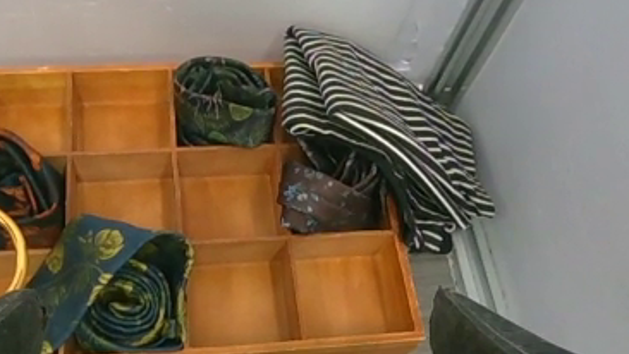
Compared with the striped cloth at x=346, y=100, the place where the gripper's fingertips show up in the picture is lower.
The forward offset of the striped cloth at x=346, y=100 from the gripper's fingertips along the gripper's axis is 30.2 centimetres.
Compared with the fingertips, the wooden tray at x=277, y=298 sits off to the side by 2.9 centimetres to the right.
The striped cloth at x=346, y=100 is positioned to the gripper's right.
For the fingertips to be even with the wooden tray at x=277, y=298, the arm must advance 21.8 centimetres.
